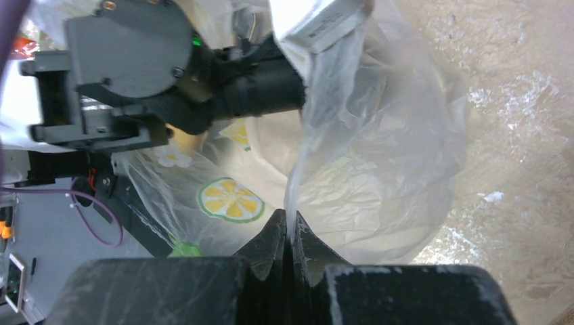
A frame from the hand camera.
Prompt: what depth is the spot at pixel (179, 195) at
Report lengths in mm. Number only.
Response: 415

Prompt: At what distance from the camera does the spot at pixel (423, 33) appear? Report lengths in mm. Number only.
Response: 306

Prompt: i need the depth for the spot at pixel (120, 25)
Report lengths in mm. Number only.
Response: 145

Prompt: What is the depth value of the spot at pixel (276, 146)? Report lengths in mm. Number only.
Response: 362

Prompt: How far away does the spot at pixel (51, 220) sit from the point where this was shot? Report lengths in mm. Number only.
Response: 693

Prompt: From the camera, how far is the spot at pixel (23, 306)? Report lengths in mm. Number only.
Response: 809

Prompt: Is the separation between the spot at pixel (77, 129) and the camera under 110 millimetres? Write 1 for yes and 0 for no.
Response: 0

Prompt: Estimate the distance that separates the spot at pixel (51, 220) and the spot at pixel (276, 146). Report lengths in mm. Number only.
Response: 664

